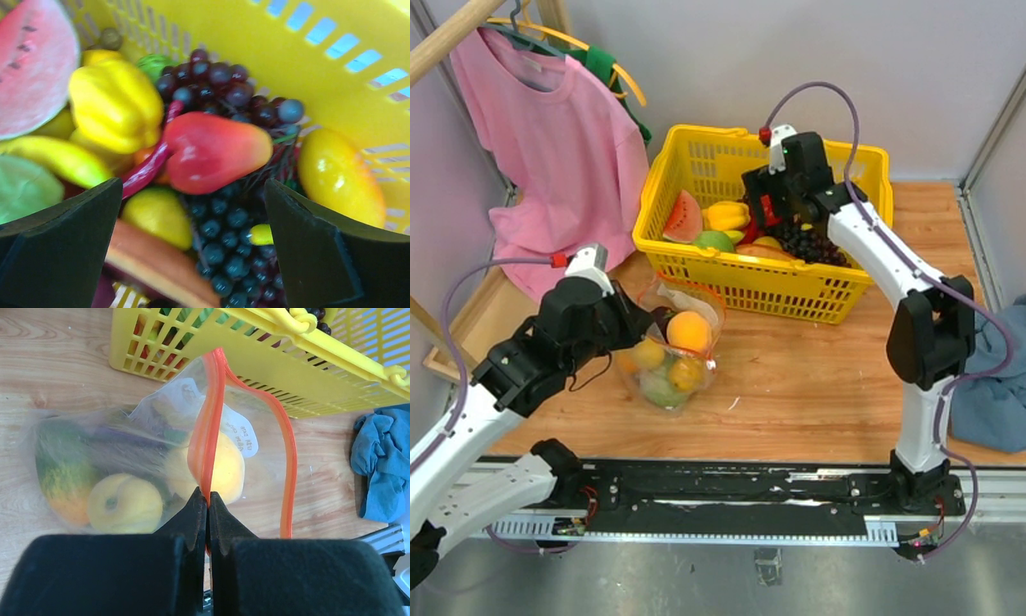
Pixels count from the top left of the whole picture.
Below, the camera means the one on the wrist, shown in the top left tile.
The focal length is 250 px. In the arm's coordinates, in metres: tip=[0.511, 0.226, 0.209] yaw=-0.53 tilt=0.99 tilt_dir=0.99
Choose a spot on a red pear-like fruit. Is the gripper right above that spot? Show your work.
Red pear-like fruit: pixel (215, 151)
Spot straight below the gripper: (190, 184)
Offset right in the image ~ 0.017 m
Offset up in the image ~ 0.025 m
Image right, in the arm's axes = (cos(yaw), sin(yaw)) = (cos(-0.53), sin(-0.53)) = (0.863, -0.506)
Image up, in the arm's axes = (-sin(yaw), cos(yaw)) = (0.506, 0.863)
Move = offset right * image right + offset up * image up = 0.017 * (0.863, -0.506) + 0.025 * (0.506, 0.863) = (0.027, 0.013) m
Goal = tip + move = (0.511, 0.226) + (0.027, 0.013) = (0.538, 0.239) m
Distance to move = sqrt(0.027**2 + 0.013**2) = 0.030 m
Lined up (within 0.02 m)? 0.030 >= 0.02, so no
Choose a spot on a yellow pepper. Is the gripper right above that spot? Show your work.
Yellow pepper: pixel (115, 103)
Spot straight below the gripper: (190, 184)
Offset right in the image ~ -0.059 m
Offset up in the image ~ 0.064 m
Image right, in the arm's axes = (cos(yaw), sin(yaw)) = (cos(-0.53), sin(-0.53)) = (0.863, -0.506)
Image up, in the arm's axes = (-sin(yaw), cos(yaw)) = (0.506, 0.863)
Move = offset right * image right + offset up * image up = -0.059 * (0.863, -0.506) + 0.064 * (0.506, 0.863) = (-0.019, 0.085) m
Goal = tip + move = (0.511, 0.226) + (-0.019, 0.085) = (0.492, 0.311) m
Distance to move = sqrt((-0.019)**2 + 0.085**2) = 0.087 m
Lined up (within 0.02 m)? 0.087 >= 0.02, so no
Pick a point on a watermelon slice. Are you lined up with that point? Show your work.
Watermelon slice: pixel (32, 64)
Spot straight below the gripper: (190, 184)
Offset right in the image ~ -0.142 m
Offset up in the image ~ 0.107 m
Image right, in the arm's axes = (cos(yaw), sin(yaw)) = (cos(-0.53), sin(-0.53)) = (0.863, -0.506)
Image up, in the arm's axes = (-sin(yaw), cos(yaw)) = (0.506, 0.863)
Move = offset right * image right + offset up * image up = -0.142 * (0.863, -0.506) + 0.107 * (0.506, 0.863) = (-0.068, 0.164) m
Goal = tip + move = (0.511, 0.226) + (-0.068, 0.164) = (0.443, 0.390) m
Distance to move = sqrt((-0.068)**2 + 0.164**2) = 0.178 m
Lined up (within 0.02 m)? 0.178 >= 0.02, so no
